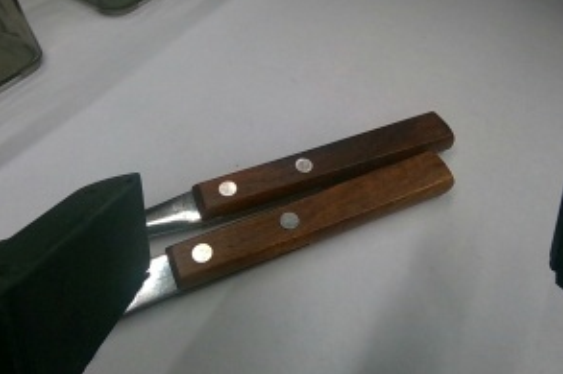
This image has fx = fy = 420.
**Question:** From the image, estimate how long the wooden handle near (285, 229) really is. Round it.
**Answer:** Maybe 10 centimeters.

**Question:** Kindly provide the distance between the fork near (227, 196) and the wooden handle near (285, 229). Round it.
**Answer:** It's about 2 centimeters.

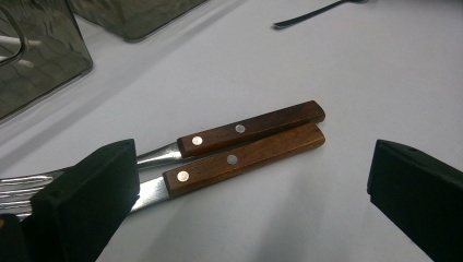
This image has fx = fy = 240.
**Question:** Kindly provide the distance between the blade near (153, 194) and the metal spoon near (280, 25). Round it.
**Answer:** It's about 20 centimeters.

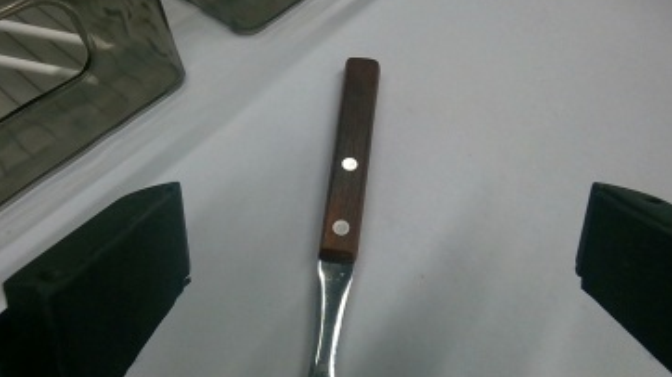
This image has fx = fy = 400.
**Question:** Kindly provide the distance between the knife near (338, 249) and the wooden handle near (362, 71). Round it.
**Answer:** It's about 9 centimeters.

